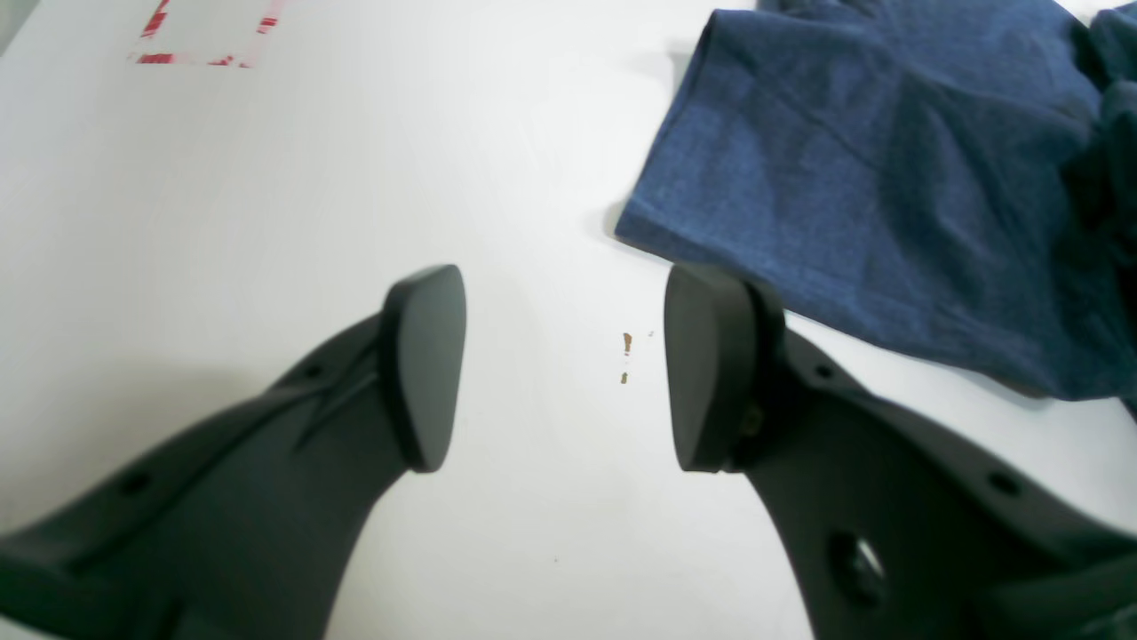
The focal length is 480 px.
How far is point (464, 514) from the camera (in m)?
0.187
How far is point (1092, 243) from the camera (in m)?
0.219
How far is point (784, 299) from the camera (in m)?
0.220
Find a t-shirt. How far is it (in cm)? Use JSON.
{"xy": [889, 160], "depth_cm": 24.0}
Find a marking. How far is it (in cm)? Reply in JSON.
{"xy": [208, 32], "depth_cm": 29.6}
